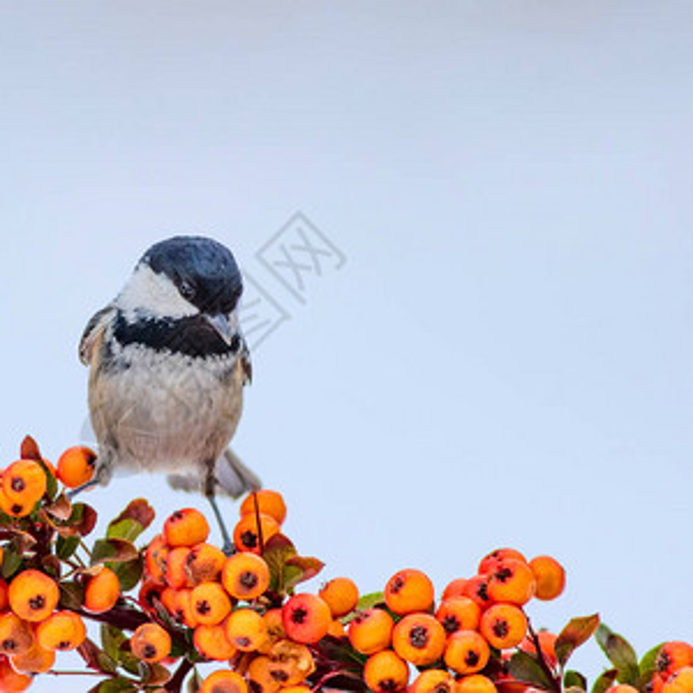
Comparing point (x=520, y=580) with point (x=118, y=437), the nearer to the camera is point (x=520, y=580).
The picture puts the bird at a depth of 41.8 centimetres.
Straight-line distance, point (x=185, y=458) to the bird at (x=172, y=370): 2.7 centimetres.
